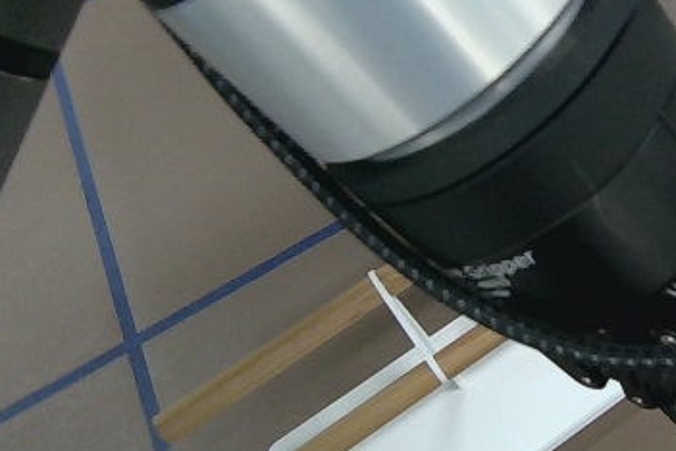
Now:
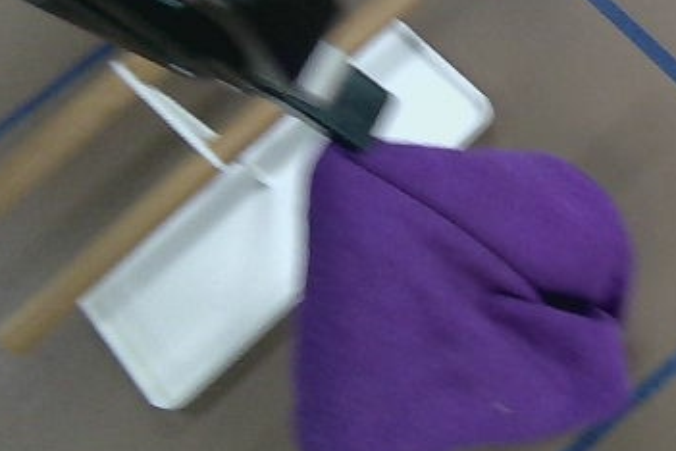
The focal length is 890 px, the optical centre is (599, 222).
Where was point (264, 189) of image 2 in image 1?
[457, 392]
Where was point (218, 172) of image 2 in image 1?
[439, 385]
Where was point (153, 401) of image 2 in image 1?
out of view
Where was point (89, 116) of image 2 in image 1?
[342, 322]
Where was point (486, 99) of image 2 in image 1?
out of view
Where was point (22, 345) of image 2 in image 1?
out of view
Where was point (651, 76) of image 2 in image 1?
out of view
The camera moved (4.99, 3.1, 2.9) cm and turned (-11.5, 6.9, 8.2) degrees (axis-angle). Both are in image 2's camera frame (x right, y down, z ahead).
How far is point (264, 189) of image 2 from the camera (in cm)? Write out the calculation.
Same point in image 1: (457, 392)
Lens distortion: small
Without the rotation = (457, 392) rotated by (11.5, -6.9, -8.2) degrees = (362, 240)
Parallax in x = 362 - 264 = 98 px
Pixels from centre = 362 - 599 = -237 px
Depth = (focal length · move right - pixels from centre · move ahead) / parallax = (890 · 4.99 - (-237) · 2.9) / 98 = (4441.1 - (-687.3)) / 98 = 5128.4 / 98 = 52.3 cm
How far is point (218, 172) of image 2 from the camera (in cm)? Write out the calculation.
Same point in image 1: (439, 385)
Lens distortion: small
Without the rotation = (439, 385) rotated by (11.5, -6.9, -8.2) degrees = (342, 236)
Parallax in x = 342 - 218 = 124 px
Pixels from centre = 342 - 599 = -257 px
Depth = (focal length · move right - pixels from centre · move ahead) / parallax = (890 · 4.99 - (-257) · 2.9) / 124 = (4441.1 - (-745.3)) / 124 = 5186.4 / 124 = 41.8 cm
